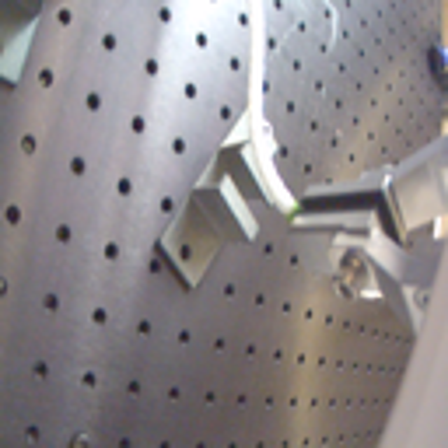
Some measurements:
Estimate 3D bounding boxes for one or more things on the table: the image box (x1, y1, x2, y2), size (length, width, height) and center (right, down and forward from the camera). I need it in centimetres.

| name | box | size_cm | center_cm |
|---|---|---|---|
| metal bracket | [158, 116, 266, 287] | [7.6, 2.9, 2.9] | [0.3, -1.0, 19.4] |

